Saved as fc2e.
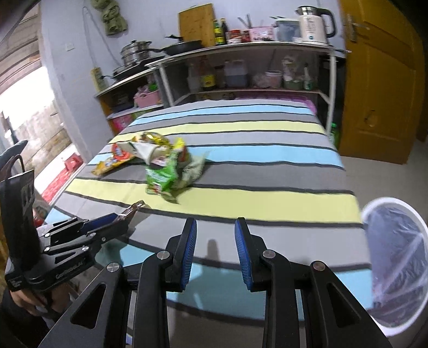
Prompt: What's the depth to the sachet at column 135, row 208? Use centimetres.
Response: Approximately 19.6 cm

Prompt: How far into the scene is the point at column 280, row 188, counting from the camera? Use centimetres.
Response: Approximately 20.3 cm

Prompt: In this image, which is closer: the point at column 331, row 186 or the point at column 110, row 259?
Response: The point at column 110, row 259

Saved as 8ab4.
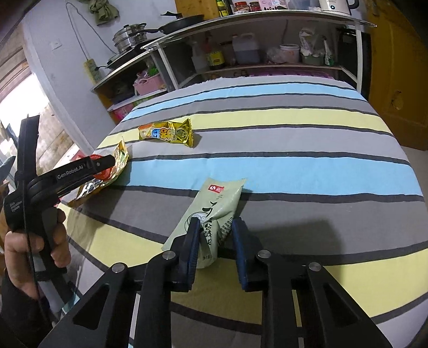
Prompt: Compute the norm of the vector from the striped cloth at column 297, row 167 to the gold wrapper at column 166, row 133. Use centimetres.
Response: Approximately 17.4 cm

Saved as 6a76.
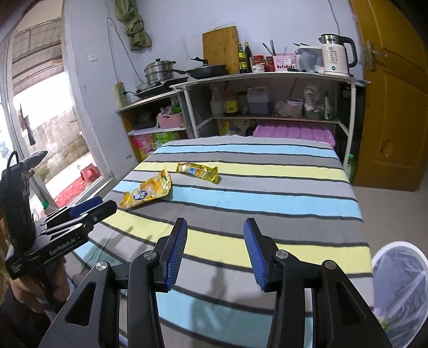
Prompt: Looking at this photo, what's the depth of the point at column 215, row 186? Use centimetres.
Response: Approximately 35.3 cm

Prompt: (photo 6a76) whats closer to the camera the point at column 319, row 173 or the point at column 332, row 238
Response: The point at column 332, row 238

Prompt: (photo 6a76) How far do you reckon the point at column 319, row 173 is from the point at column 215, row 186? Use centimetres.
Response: Approximately 23.6 cm

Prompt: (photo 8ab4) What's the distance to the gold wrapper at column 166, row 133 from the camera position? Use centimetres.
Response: Approximately 22.6 cm

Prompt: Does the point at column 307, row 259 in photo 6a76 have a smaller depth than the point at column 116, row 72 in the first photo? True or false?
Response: True

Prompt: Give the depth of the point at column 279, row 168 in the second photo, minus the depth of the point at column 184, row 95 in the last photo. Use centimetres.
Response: -85.9 cm

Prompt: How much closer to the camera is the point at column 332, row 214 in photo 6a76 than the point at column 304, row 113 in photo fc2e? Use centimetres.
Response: 14.0 cm

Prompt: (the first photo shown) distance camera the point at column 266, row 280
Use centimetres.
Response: Approximately 6.3 cm

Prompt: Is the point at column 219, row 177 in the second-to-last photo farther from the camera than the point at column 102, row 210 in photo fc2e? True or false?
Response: False

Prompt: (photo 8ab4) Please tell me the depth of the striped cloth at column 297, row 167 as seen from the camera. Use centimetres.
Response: Approximately 14.6 cm

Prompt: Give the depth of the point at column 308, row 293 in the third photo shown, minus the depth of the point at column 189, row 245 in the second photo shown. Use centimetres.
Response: 5.4 cm

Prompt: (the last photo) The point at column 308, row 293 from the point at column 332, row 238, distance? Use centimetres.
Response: Approximately 9.3 cm

